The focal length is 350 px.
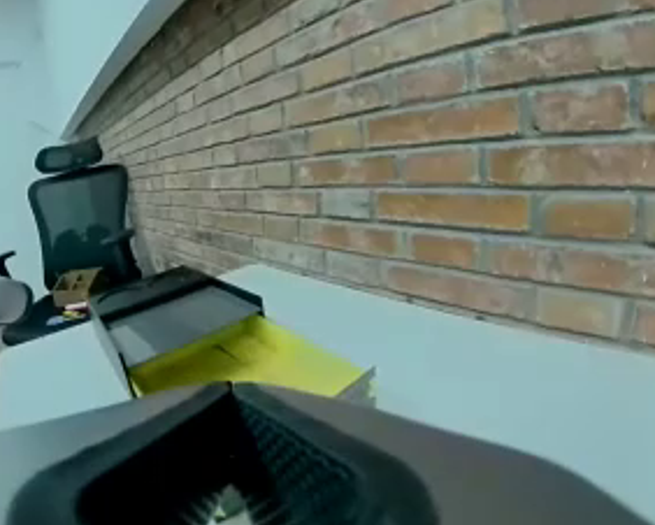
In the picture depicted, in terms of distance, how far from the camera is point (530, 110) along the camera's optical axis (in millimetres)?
378

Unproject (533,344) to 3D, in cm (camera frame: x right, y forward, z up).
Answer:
(26.1, 43.8, -10.7)

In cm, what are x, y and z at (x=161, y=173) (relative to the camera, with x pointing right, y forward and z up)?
(-59.6, 114.3, 31.8)

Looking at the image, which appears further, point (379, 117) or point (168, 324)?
point (379, 117)

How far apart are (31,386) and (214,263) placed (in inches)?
26.63

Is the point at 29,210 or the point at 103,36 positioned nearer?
the point at 103,36

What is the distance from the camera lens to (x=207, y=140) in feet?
2.81

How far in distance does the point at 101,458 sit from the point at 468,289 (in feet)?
1.69

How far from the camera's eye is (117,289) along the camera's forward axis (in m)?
0.54

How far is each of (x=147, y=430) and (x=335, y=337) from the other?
0.46 meters

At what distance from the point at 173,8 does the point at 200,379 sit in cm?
85.3

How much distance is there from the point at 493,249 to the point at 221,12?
2.411ft

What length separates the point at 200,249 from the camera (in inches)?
42.66

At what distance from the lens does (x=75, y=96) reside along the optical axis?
1.33m

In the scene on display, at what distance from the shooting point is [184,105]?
34.97 inches

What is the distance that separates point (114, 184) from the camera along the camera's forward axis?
1357mm

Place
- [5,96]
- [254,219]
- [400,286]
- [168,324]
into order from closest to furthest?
[168,324] < [400,286] < [254,219] < [5,96]

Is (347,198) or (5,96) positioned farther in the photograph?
(5,96)

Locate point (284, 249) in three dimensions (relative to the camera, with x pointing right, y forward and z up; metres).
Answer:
(-0.093, 0.774, 0.027)

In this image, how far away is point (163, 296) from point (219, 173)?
1.505ft

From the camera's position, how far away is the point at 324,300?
0.64m

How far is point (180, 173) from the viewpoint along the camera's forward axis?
1038 millimetres

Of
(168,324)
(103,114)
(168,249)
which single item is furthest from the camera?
(103,114)
